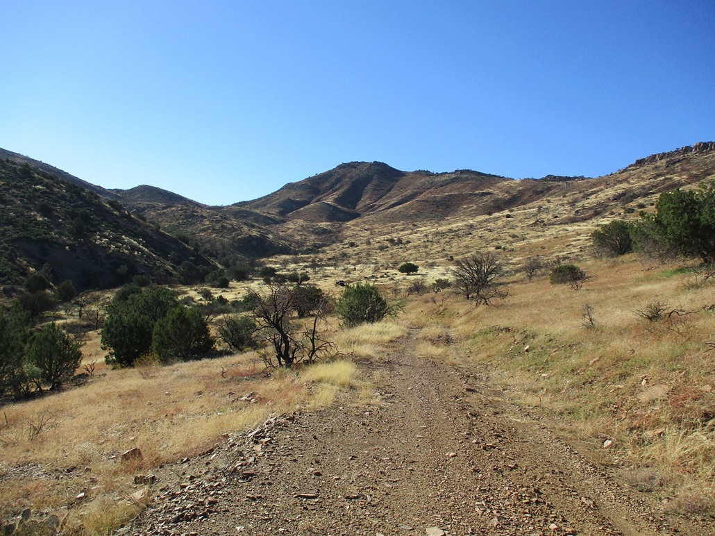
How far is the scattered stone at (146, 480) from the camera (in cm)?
560.5
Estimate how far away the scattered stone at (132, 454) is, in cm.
644.9
